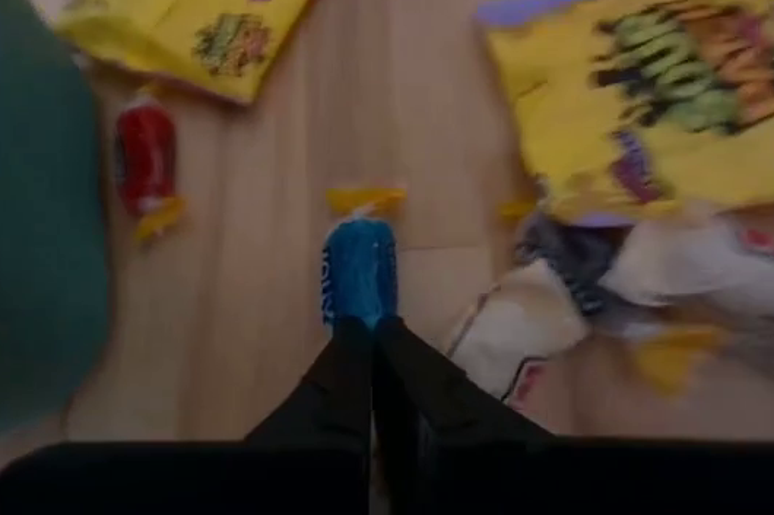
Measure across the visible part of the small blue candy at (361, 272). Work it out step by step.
True size: about 1.8 cm
Opposite edges: (322, 272), (396, 272)
Size in pixels = 396 - 322 = 74 px
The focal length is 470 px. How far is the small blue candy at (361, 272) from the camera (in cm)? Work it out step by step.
Distance from the camera = focal length * true size / size in pixels = 470 * 1.8 / 74 = 11.4 cm
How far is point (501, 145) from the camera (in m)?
0.124
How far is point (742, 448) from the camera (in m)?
0.034
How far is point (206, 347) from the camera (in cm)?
12.5
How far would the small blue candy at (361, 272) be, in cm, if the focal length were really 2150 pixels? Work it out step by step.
Distance from the camera = focal length * true size / size in pixels = 2150 * 1.8 / 74 = 52.3 cm
